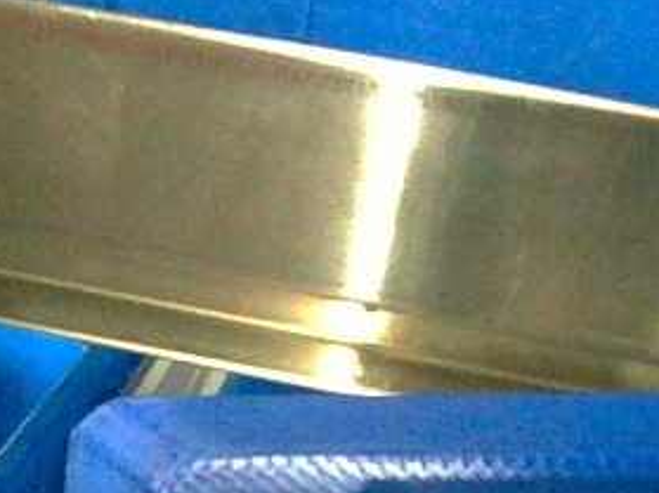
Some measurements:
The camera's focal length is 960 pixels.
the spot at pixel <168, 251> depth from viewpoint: 285 mm
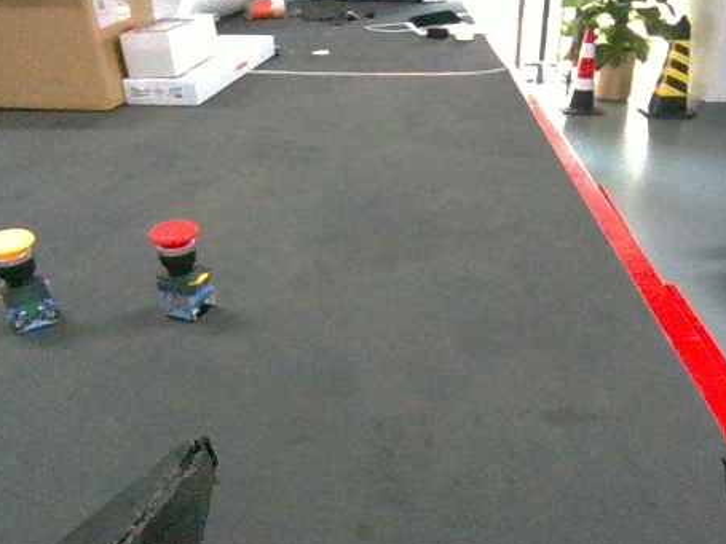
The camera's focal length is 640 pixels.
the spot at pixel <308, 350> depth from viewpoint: 506 mm
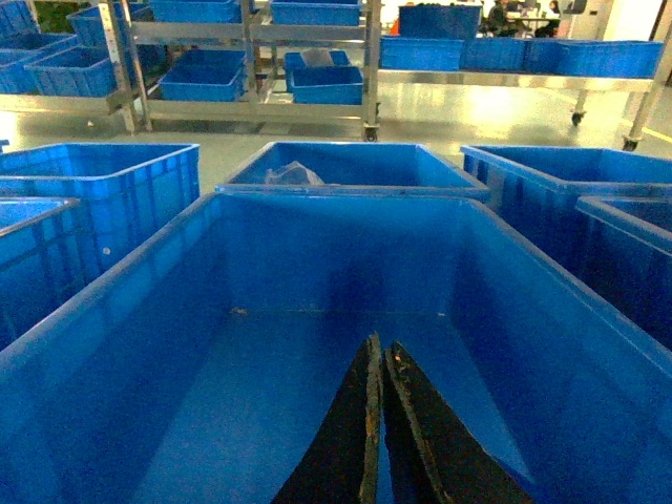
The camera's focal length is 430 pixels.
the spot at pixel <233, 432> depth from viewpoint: 365 mm
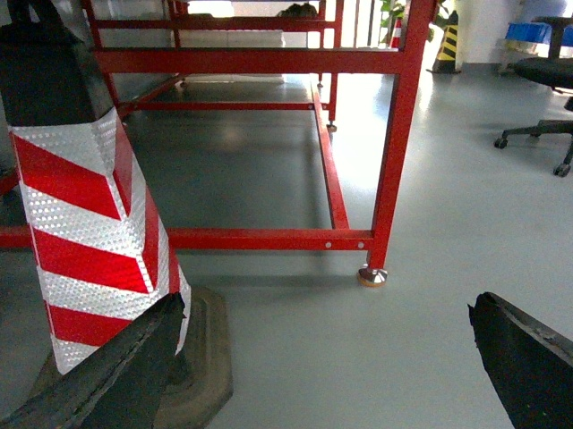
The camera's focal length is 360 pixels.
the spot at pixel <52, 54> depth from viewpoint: 392 mm
